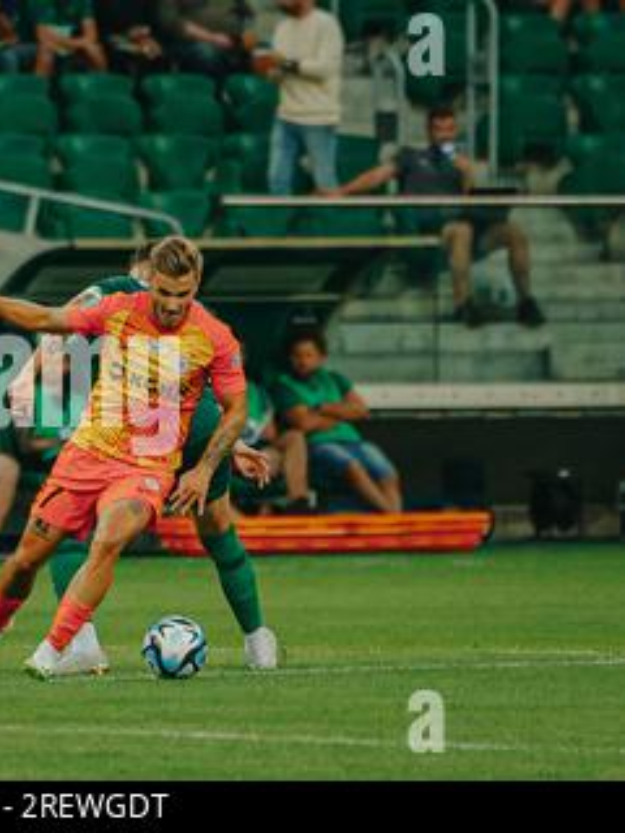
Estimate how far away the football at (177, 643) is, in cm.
1479.7
